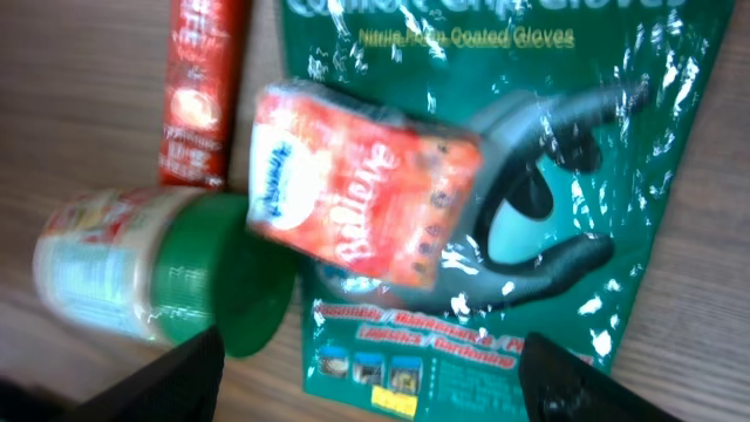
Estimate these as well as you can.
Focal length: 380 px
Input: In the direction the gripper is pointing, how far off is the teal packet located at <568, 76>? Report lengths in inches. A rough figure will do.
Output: Roughly 2 in.
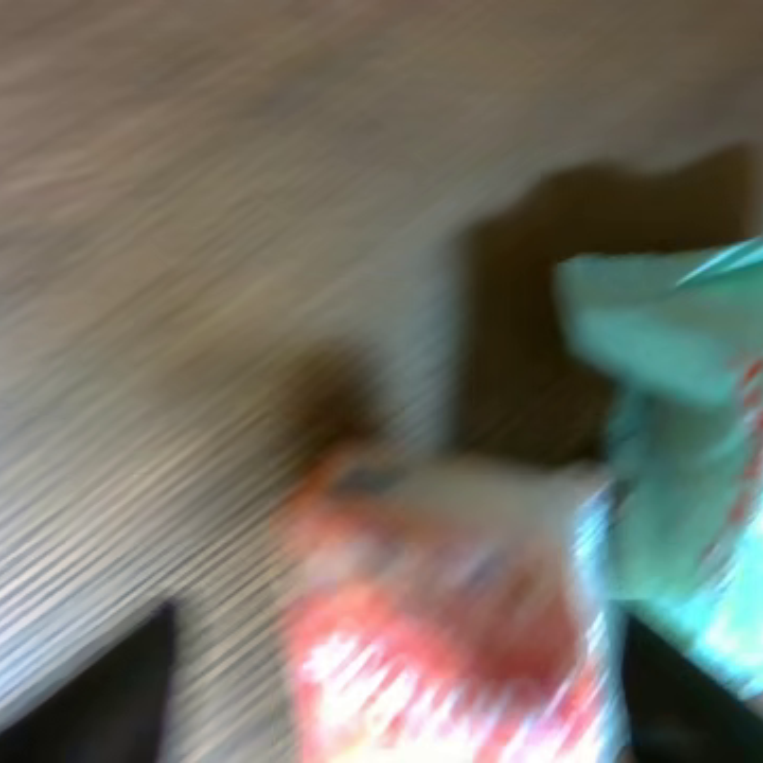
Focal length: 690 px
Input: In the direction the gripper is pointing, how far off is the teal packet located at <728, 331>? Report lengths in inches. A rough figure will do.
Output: Roughly 2 in.
